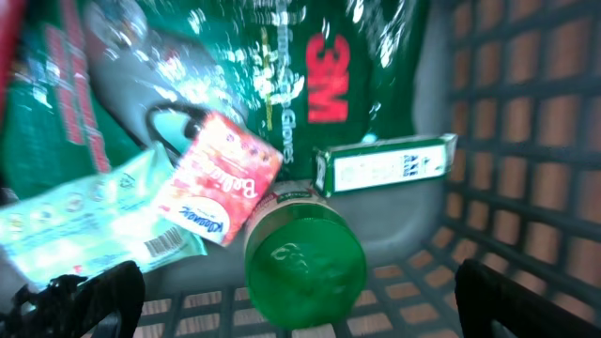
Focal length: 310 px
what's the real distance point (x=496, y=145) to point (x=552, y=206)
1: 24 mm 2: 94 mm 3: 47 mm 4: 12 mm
3
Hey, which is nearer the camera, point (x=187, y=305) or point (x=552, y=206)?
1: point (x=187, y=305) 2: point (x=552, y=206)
2
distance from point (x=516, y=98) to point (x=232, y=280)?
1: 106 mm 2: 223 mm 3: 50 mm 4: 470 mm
2
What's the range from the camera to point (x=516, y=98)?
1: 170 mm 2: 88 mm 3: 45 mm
1
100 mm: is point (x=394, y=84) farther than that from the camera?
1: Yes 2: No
1
